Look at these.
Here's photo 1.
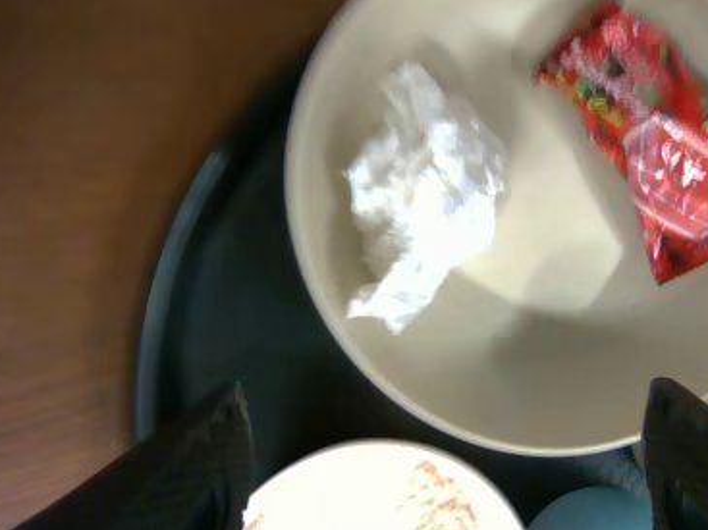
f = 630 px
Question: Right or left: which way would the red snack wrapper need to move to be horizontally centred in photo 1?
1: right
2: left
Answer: 2

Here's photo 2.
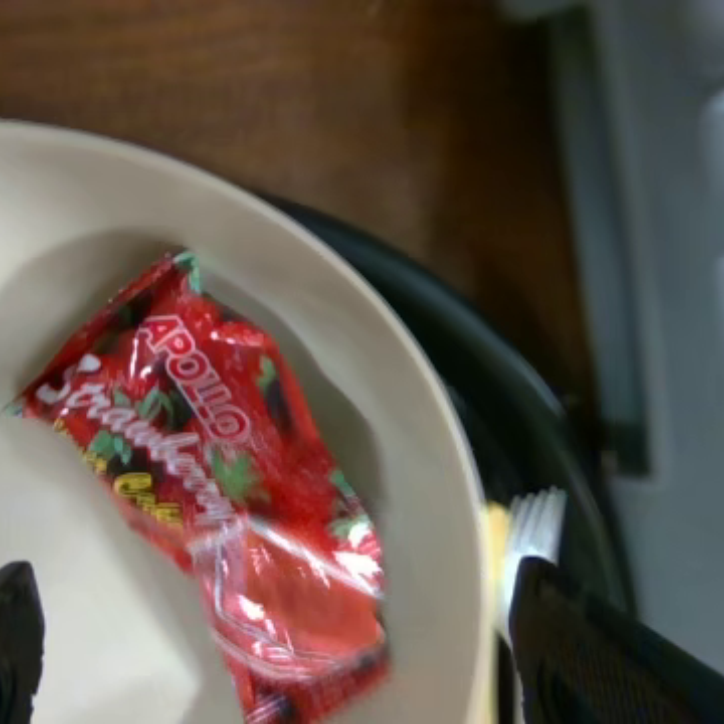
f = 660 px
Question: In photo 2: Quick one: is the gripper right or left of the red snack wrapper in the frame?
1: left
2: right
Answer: 2

